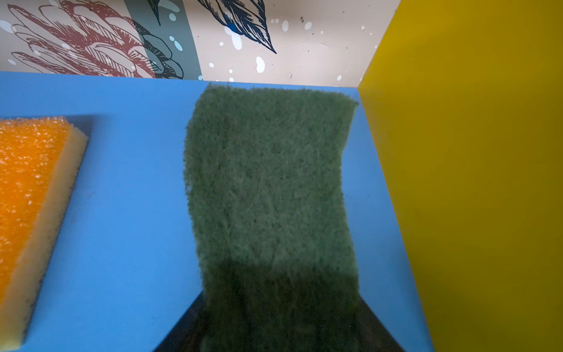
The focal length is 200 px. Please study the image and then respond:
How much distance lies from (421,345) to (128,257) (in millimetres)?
168

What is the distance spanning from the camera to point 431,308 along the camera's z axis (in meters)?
0.115

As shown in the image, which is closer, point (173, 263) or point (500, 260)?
point (500, 260)

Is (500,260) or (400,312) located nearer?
(500,260)

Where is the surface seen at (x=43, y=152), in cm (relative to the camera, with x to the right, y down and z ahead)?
(-13.8, -1.3, 11.5)

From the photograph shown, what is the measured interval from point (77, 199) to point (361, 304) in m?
0.169

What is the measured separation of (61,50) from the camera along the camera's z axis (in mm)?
338

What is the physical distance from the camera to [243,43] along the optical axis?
0.356 meters

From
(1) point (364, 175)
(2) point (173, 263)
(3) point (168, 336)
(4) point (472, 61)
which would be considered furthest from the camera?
(1) point (364, 175)

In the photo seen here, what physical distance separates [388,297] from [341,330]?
0.194 ft

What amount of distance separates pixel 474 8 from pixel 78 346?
236 mm

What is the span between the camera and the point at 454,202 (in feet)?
0.335

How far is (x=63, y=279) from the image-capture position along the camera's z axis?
0.108m

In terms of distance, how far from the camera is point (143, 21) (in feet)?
1.040

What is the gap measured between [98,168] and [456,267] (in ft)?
0.715

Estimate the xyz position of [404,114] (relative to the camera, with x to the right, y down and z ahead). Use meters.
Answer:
(0.082, -0.038, 0.137)

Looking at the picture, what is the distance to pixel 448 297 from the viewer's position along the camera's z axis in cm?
10.5

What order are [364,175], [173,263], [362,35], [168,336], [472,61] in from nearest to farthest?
[168,336], [472,61], [173,263], [364,175], [362,35]

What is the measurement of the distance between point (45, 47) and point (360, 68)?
56.0 centimetres

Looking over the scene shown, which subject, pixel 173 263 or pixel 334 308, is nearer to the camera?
pixel 334 308

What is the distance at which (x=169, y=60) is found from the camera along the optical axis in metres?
0.367

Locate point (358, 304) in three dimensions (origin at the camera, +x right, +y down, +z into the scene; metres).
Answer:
(0.029, 0.045, 0.077)

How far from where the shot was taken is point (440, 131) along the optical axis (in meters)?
0.110
